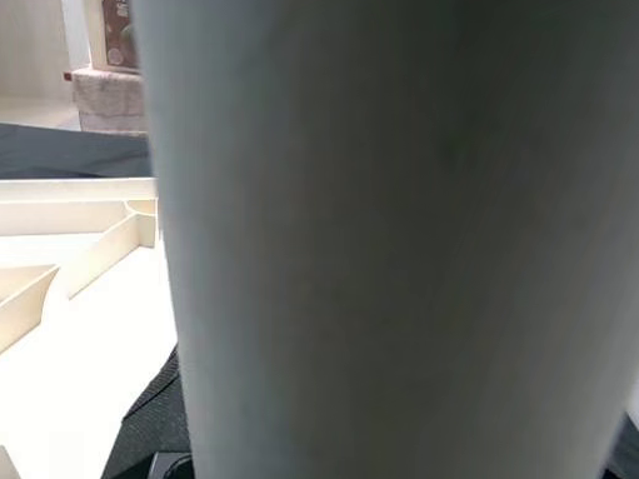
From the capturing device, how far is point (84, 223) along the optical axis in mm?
439

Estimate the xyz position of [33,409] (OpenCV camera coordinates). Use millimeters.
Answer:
(-154, 91, 262)

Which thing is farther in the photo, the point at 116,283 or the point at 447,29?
the point at 116,283

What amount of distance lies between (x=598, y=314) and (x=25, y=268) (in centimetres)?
35.4

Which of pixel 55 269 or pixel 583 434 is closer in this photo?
pixel 583 434

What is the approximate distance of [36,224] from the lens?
428 mm

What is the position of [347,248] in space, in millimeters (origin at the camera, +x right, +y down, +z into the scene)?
(2, 1, 44)

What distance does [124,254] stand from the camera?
0.404 meters

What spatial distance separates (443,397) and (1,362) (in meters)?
0.319

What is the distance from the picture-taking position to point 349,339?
1.87 inches

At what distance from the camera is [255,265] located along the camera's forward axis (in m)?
0.047

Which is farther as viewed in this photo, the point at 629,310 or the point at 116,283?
the point at 116,283

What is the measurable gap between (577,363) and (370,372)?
20mm

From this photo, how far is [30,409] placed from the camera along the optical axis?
0.858ft

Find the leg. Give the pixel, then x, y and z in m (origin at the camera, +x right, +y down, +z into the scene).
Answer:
(389,265), at (0.006, 0.002, 0.044)

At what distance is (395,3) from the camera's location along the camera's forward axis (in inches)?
1.44

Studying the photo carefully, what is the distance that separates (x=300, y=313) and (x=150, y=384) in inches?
1.68

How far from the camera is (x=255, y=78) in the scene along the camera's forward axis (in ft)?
0.134
